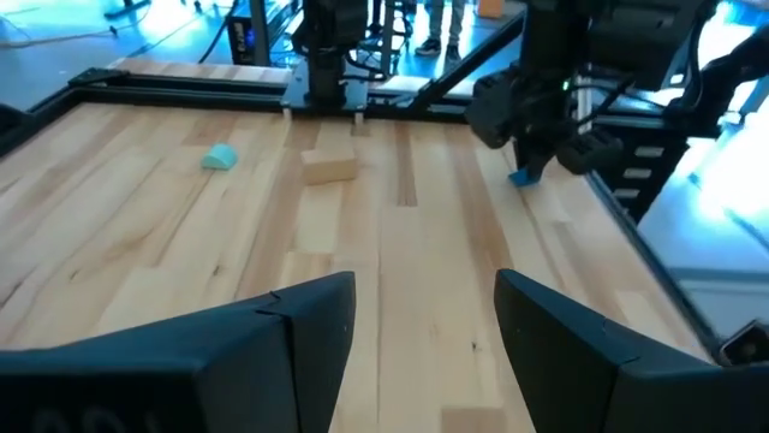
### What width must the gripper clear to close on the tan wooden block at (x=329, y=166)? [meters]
0.039

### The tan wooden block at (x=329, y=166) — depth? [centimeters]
46.0

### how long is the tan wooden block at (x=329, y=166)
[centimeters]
6.2

